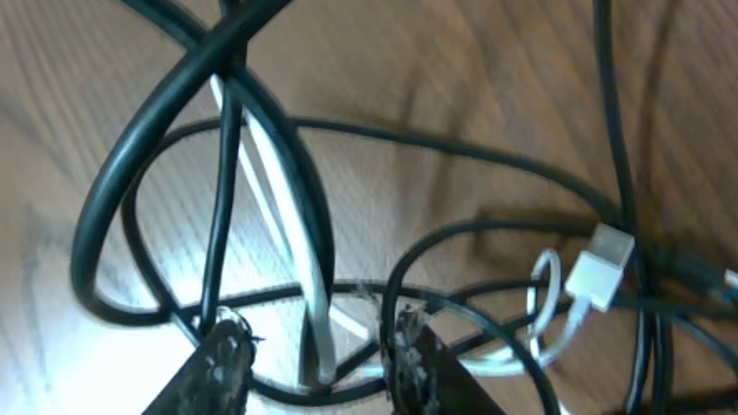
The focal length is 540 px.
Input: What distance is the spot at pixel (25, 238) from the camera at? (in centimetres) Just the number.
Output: 26
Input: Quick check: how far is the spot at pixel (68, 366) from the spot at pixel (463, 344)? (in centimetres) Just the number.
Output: 19
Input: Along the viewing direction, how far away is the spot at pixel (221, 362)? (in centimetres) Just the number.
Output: 8
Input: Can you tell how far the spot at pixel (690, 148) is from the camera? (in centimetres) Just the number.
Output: 22
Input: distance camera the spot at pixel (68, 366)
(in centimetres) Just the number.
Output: 26
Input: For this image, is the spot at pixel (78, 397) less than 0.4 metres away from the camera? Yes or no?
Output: yes
